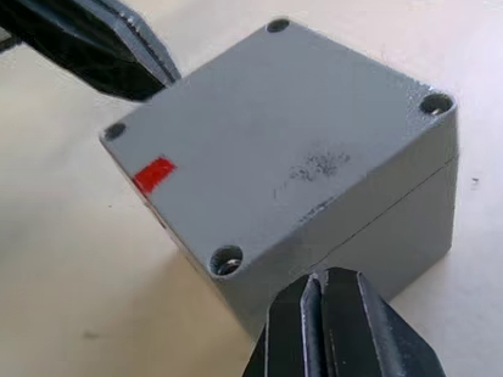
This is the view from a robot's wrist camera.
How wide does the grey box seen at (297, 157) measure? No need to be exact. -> 69 mm
